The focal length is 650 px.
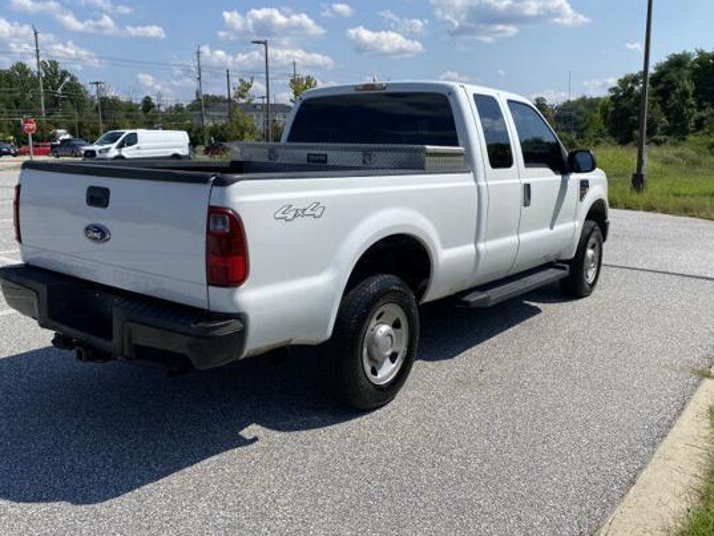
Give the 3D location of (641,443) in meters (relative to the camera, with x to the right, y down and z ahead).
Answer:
(1.57, 0.97, 3.65)

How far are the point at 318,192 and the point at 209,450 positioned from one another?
149cm

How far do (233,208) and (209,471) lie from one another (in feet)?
4.42

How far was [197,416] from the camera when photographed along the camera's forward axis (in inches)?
152

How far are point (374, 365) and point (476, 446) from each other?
0.76 metres

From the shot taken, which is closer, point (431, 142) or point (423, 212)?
point (423, 212)

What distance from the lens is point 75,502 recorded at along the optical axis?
295cm

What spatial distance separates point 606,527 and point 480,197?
2.39m

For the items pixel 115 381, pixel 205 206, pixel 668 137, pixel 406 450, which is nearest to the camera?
pixel 205 206

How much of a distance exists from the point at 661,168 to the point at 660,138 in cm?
2901

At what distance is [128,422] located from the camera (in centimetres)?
378

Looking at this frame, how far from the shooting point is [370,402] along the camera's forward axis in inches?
153

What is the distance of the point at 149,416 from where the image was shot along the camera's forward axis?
3854 mm

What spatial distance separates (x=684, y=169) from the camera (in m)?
29.6

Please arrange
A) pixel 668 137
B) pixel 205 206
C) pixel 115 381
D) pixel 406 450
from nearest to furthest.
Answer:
pixel 205 206 < pixel 406 450 < pixel 115 381 < pixel 668 137

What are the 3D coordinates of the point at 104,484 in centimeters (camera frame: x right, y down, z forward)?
(-120, 103, 310)

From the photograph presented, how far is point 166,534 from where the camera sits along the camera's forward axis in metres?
2.75

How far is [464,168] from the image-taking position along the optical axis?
4555 millimetres

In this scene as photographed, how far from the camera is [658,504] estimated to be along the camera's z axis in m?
3.02

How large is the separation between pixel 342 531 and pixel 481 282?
2591 millimetres

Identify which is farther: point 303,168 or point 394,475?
point 303,168

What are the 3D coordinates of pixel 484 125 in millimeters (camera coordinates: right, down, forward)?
(957, -1068, 4872)
